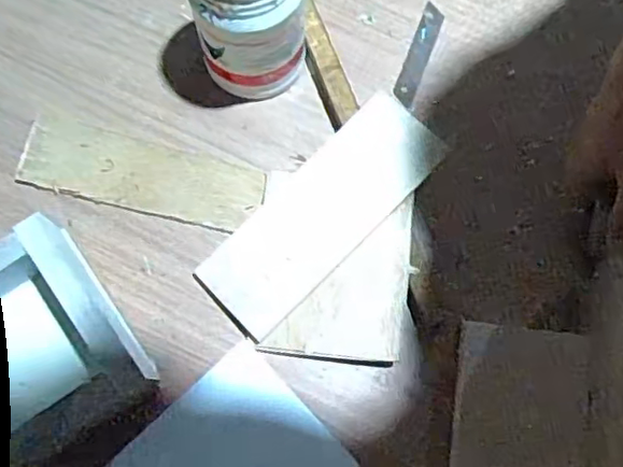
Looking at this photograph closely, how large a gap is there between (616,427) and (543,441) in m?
0.049

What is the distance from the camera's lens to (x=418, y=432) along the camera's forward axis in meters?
0.457

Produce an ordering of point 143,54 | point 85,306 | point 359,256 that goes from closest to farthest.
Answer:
point 85,306
point 359,256
point 143,54

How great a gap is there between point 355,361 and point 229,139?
0.194 m

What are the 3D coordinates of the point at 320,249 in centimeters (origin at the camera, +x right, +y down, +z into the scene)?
(0.6, 1.1, 47.0)

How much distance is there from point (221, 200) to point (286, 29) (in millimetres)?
133

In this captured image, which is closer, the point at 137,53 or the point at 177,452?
the point at 177,452

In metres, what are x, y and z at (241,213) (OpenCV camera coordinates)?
(-0.052, -0.015, 0.484)

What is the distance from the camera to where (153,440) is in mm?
418

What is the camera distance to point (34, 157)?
0.490 m

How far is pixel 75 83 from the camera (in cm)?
51.1

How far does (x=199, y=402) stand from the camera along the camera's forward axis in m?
0.427

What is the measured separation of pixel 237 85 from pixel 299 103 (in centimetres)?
5.2

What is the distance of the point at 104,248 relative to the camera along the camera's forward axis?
48.2 cm

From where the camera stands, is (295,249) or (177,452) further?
(295,249)

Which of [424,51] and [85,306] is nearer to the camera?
[85,306]

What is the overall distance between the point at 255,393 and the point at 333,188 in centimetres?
15.5

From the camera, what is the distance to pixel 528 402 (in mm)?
459

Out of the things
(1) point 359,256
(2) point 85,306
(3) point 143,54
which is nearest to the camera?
(2) point 85,306

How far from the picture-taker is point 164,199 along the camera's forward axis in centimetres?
48.9

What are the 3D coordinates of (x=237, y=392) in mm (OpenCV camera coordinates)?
(-50, 106, 433)

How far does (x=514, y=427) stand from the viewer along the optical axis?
0.455m
